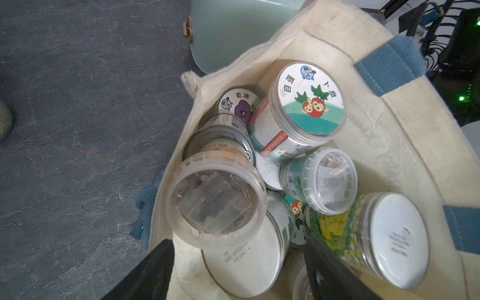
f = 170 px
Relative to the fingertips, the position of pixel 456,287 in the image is lower.
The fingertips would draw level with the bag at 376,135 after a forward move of 0.120 metres.
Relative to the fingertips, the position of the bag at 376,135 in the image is higher.
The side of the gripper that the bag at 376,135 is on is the right.
